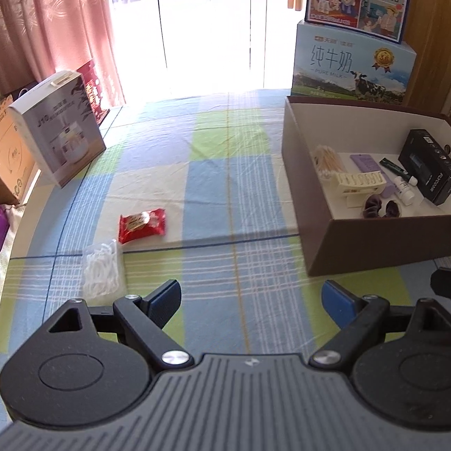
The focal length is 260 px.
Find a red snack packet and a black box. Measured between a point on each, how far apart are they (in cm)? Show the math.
Red snack packet: at (144, 224), depth: about 33.6 cm
Black box: at (423, 157), depth: about 38.7 cm
Gap across the image: about 47.8 cm
Depth gap = 38.7 - 33.6 = 5.1 cm
Straight-line distance = sqrt(gap across the image^2 + depth gap^2) = sqrt(47.8^2 + 5.1^2) = 48.1 cm
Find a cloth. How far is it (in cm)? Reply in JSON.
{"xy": [201, 159], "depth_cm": 45.7}
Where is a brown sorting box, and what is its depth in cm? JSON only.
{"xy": [338, 241], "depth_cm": 25.5}
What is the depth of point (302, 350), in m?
0.265
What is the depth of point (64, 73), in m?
0.335
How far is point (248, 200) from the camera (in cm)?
40.0
